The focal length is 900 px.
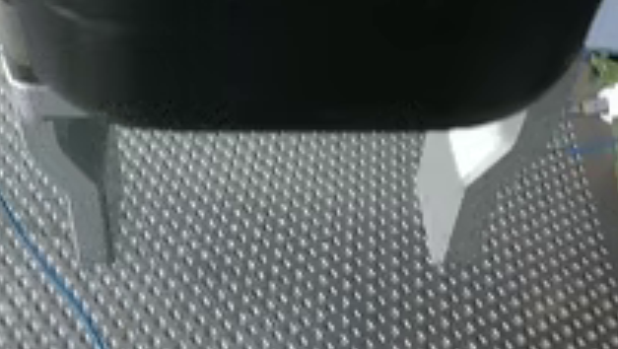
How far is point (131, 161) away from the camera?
0.81 m

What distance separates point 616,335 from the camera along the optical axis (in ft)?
2.50

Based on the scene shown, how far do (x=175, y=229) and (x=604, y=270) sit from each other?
379 millimetres

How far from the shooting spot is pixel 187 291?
27.57 inches

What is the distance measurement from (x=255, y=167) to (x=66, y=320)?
0.843 feet

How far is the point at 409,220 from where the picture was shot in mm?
823

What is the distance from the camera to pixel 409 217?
32.61 inches

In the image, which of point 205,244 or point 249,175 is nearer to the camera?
point 205,244

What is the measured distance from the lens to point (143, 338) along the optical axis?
0.65 metres

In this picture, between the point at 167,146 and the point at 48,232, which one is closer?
the point at 48,232

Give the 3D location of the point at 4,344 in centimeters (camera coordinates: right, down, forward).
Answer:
(-21.8, 12.2, 62.3)

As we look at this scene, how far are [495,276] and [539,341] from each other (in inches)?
2.87

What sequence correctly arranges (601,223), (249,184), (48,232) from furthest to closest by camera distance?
(601,223) → (249,184) → (48,232)

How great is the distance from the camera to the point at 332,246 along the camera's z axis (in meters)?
0.78

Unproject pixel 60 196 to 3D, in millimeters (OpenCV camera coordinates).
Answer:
(-213, 19, 755)

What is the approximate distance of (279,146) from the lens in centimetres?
87.2

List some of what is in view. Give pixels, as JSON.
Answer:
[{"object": "thin blue cable", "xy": [10, 214]}]

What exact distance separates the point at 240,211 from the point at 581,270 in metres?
0.30
